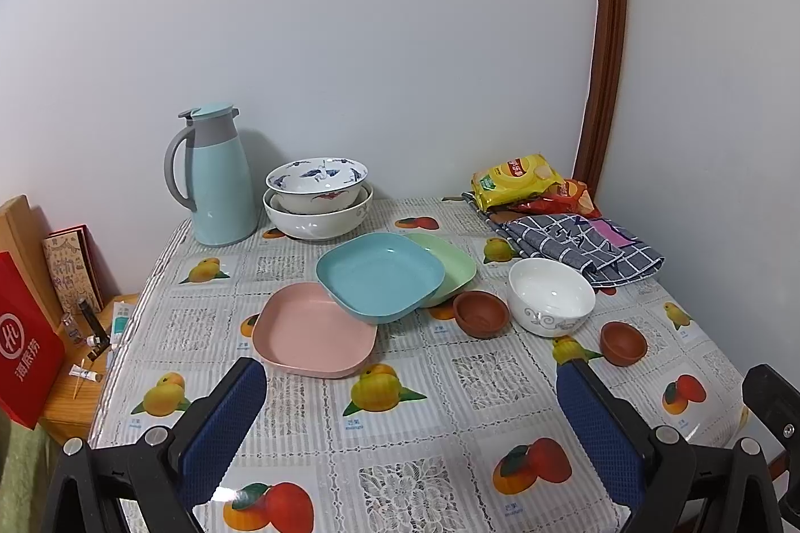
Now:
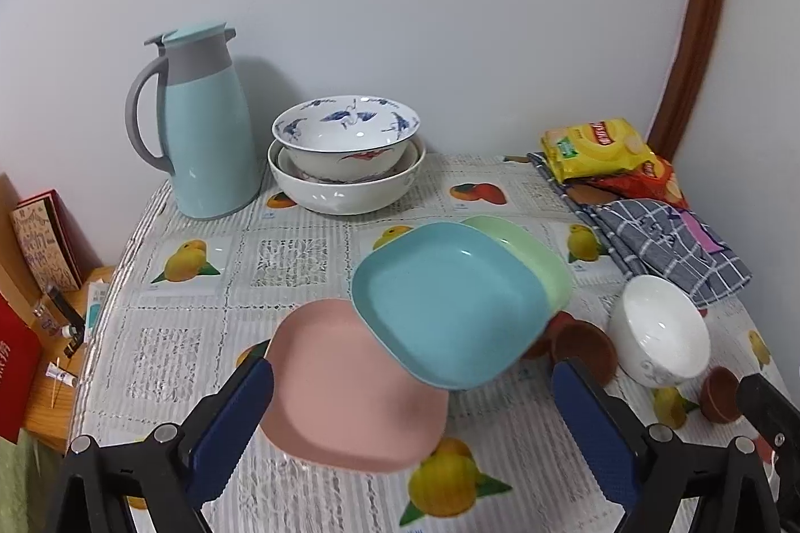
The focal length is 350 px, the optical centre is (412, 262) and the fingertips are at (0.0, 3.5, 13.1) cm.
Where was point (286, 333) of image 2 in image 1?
[275, 303]
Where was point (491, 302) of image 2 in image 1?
[405, 275]
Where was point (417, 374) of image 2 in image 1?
[353, 310]
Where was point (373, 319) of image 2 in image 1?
[330, 290]
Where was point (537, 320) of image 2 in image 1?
[437, 282]
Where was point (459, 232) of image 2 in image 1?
[388, 238]
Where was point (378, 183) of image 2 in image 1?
[338, 213]
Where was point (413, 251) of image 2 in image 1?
[357, 251]
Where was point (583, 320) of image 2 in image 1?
[482, 291]
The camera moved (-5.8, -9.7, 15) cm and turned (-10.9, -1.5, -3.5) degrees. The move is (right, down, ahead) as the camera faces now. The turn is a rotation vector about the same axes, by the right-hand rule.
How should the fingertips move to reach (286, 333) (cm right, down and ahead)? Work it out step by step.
In image 1: (275, 303)
Lens distortion: small
Without the rotation = (275, 303) rotated by (10.9, 1.5, 3.5) degrees = (286, 228)
Parallax in y = 228 − 333 = -105 px
Pixels from centre = 228 − 262 = -34 px
Depth = (focal length × move down − pixels from centre × move ahead) ÷ parallax = (350 × (-9.7) − (-34) × 15) ÷ (-105) = (-3395 − (-510)) ÷ (-105) = -2885 ÷ (-105) = 27.5 cm
Right of the camera ≈ -10.5 cm
Down from the camera ≈ 5.9 cm
Offset = (right, down, depth) − fingertips = (-10.5, 5.9, 27.5) − (0.0, 3.5, 13.1) = (-10.5, 2.4, 14.4) cm
Would closing now pinch that exact spot? no
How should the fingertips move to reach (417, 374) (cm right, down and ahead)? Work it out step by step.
In image 1: (353, 310)
Lens distortion: small
Without the rotation = (353, 310) rotated by (10.9, 1.5, 3.5) degrees = (362, 240)
Parallax in y = 240 − 374 = -134 px
Pixels from centre = 240 − 262 = -22 px
Depth = (focal length × move down − pixels from centre × move ahead) ÷ parallax = (350 × (-9.7) − (-22) × 15) ÷ (-134) = (-3395 − (-330)) ÷ (-134) = -3065 ÷ (-134) = 22.9 cm
Right of the camera ≈ 0.4 cm
Down from the camera ≈ 7.5 cm
Offset = (right, down, depth) − fingertips = (0.4, 7.5, 22.9) − (0.0, 3.5, 13.1) = (0.4, 4.0, 9.8) cm
Would closing now pinch that exact spot? no
